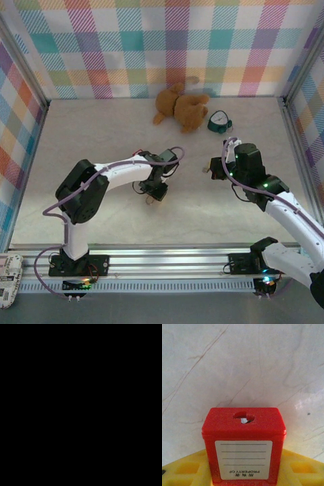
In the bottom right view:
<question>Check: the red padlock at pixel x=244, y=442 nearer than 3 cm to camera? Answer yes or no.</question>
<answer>no</answer>
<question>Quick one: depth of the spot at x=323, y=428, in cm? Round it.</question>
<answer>~8 cm</answer>
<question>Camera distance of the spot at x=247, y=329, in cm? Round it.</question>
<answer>~7 cm</answer>
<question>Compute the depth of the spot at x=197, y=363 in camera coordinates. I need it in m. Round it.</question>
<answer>~0.07 m</answer>
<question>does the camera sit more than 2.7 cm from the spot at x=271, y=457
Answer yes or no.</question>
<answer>yes</answer>
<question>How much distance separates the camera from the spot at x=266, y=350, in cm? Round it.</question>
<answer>~7 cm</answer>
